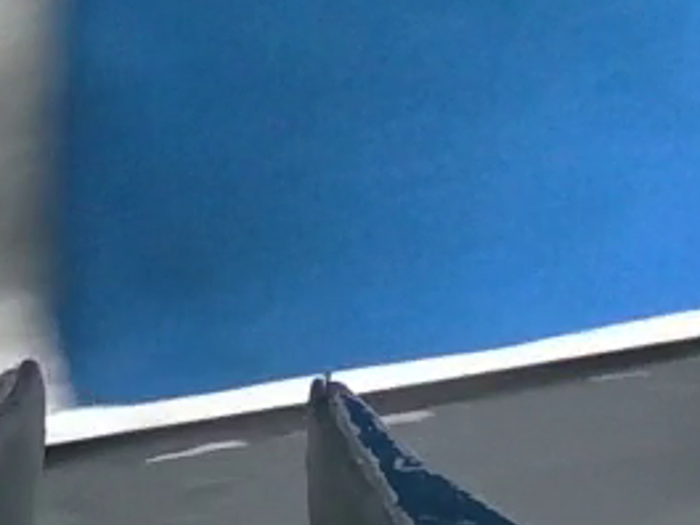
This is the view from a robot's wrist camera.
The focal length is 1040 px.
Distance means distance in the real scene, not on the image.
A straight line from pixel [539, 46] to pixel [306, 274] would be 6.8 centimeters long.
The range from the camera to pixel [539, 46] is 22.3 centimeters.
Between pixel [19, 75] and pixel [136, 462], the more distant from the lens is pixel [136, 462].
Of the two, pixel [483, 22] and pixel [123, 176], the farther is pixel [483, 22].
From the lens, pixel [306, 274] is about 21.7 centimeters away.
Pixel [287, 112] is at a depth of 19.5 centimeters.
